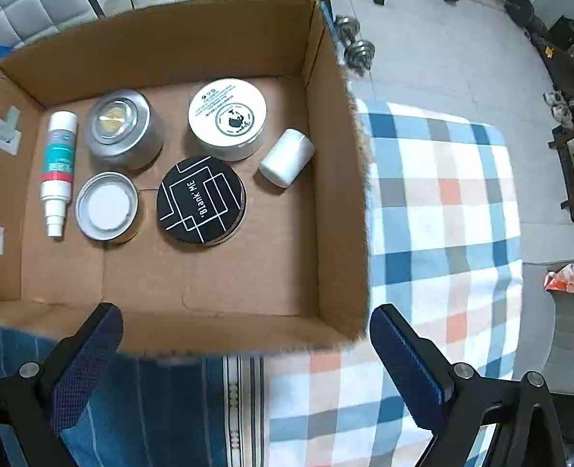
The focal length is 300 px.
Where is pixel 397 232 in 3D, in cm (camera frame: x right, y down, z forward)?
(10.8, 0.0, 27.6)

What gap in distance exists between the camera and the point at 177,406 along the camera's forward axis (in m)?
0.24

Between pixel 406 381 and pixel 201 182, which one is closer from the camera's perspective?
pixel 406 381

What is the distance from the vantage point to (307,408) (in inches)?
9.78

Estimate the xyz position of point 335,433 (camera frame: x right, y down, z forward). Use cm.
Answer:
(5.5, 19.8, 24.7)

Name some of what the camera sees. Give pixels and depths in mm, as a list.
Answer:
- black round tin (202, 199): 230 mm

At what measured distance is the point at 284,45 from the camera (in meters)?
0.23

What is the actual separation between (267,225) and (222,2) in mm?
193

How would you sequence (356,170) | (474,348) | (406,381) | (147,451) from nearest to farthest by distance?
(406,381) < (356,170) < (147,451) < (474,348)

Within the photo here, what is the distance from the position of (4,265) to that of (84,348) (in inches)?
10.61

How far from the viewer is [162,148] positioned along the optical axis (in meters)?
0.26

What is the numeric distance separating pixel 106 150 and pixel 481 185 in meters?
0.39

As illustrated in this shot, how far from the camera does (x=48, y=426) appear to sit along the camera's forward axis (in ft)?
0.12

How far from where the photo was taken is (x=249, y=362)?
250 mm

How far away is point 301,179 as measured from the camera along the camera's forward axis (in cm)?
26.8

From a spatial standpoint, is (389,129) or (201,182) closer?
(201,182)

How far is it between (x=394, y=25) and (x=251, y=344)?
1.62m

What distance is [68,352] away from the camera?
63 mm
